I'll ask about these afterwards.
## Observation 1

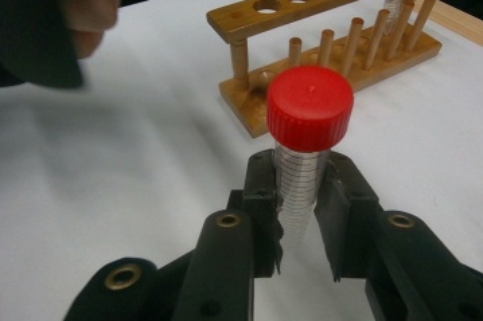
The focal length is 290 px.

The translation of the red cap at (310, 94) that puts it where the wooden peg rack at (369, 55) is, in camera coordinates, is 88 millimeters to the right, 86 millimeters up and 221 millimeters forward.
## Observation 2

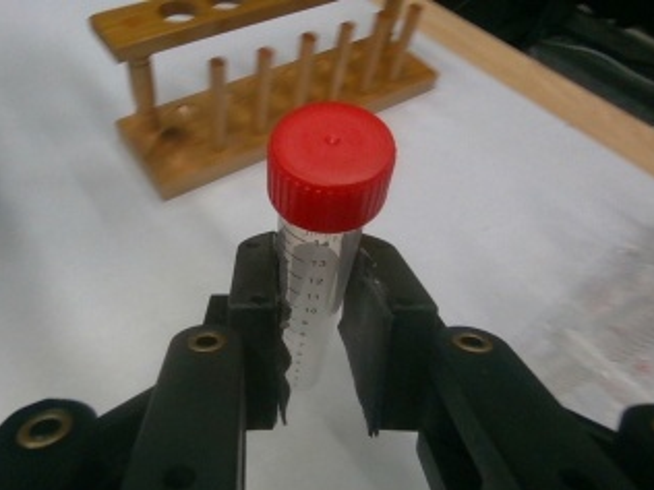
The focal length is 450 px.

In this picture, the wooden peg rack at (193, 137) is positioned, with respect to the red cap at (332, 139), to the left.
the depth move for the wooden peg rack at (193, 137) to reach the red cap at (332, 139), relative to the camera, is closer
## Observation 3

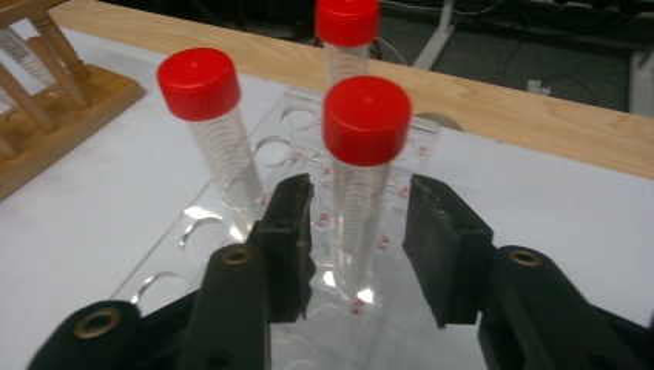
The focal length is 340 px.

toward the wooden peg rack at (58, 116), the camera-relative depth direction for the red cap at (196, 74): farther
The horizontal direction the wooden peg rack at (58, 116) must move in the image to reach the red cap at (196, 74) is right.
